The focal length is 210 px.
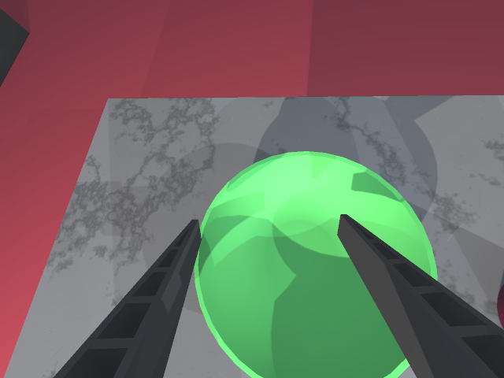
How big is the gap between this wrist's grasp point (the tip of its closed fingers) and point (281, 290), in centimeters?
6.4

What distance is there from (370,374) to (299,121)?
0.617ft

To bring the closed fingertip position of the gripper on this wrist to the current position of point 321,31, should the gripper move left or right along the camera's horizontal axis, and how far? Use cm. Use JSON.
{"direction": "right", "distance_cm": 40.9}

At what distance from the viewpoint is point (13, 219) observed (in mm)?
1258

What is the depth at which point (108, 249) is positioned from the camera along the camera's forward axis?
0.648 ft

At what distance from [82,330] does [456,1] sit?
201.2 centimetres

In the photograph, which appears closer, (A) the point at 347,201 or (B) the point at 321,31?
(A) the point at 347,201

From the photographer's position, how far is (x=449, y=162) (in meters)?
0.17

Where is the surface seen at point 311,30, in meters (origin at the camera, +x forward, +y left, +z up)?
(1.296, -0.370, 0.975)

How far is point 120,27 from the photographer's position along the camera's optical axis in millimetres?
1625

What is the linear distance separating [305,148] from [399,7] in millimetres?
1674

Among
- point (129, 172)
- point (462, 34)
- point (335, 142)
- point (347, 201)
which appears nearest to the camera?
point (347, 201)

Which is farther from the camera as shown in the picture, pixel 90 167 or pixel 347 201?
pixel 90 167

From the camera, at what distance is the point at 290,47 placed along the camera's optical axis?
1.29m

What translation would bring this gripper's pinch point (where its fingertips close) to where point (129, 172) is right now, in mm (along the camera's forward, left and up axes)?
(92, 137, 40)

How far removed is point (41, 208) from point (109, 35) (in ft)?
4.42

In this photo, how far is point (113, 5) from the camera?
1.72 m

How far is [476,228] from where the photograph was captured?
15.3 centimetres

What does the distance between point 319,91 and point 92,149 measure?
1.18m

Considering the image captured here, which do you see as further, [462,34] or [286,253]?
[462,34]

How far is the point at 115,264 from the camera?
192 millimetres

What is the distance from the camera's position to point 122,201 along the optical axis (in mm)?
210

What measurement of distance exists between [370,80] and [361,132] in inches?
47.33

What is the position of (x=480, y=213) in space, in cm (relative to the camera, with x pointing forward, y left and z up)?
(15.6, -16.9, -1.8)

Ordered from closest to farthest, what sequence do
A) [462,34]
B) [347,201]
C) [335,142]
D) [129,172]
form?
1. [347,201]
2. [335,142]
3. [129,172]
4. [462,34]

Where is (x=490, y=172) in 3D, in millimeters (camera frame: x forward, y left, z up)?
(162, -184, 13)

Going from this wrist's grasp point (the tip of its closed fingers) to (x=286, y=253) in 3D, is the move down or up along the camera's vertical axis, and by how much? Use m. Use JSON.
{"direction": "down", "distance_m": 0.028}
